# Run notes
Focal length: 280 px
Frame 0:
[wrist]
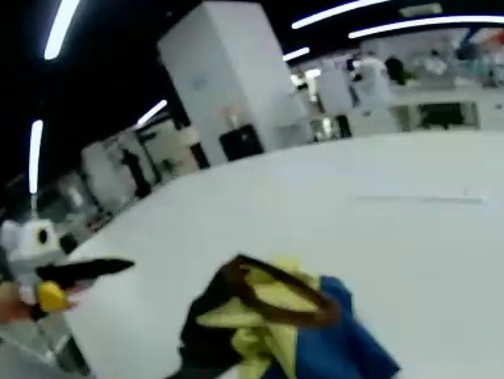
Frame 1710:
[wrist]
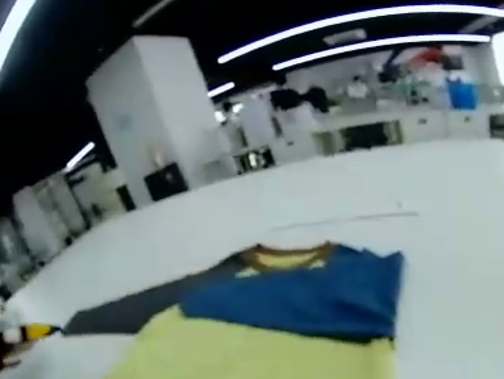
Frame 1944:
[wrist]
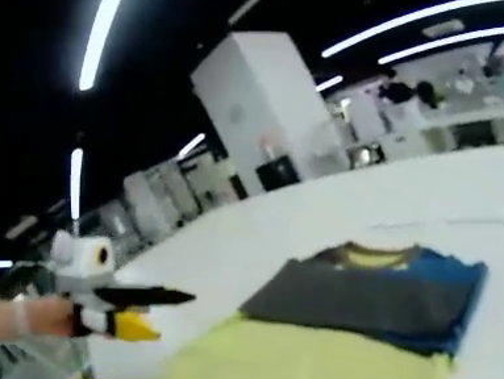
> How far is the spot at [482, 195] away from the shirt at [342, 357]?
1.5 feet
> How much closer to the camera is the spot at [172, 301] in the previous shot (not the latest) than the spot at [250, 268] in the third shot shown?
0.6 feet
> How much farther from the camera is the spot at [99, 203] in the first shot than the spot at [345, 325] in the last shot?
16.6 feet
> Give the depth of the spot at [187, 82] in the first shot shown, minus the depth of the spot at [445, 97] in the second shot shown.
3.6 feet
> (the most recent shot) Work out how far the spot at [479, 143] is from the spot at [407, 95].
5.5 feet
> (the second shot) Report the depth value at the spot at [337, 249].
1.3 feet
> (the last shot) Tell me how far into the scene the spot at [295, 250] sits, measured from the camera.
1.9 feet
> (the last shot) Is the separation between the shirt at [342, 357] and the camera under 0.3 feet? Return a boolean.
false
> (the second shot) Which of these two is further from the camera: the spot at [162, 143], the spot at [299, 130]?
the spot at [162, 143]
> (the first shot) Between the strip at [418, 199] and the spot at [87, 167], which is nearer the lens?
the strip at [418, 199]
